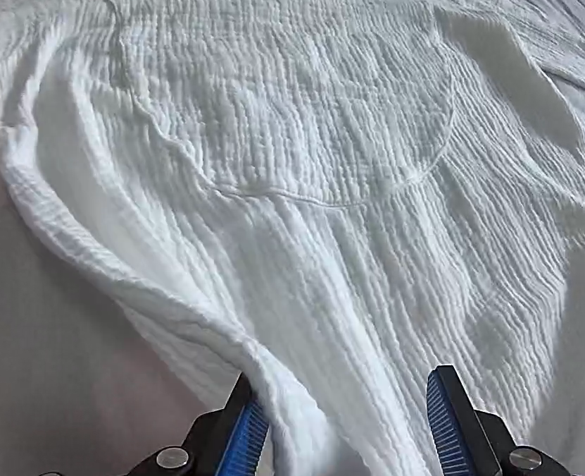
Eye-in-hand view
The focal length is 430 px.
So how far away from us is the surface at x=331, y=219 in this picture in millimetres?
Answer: 224 millimeters.
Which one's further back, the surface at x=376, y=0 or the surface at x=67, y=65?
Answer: The surface at x=376, y=0.
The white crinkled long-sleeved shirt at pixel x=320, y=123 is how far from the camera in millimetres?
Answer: 259 millimeters.
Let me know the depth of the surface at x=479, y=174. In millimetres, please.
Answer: 275 millimeters.
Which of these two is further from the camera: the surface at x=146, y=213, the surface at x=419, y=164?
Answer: The surface at x=419, y=164.
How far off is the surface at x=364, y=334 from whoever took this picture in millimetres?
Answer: 203 millimeters.
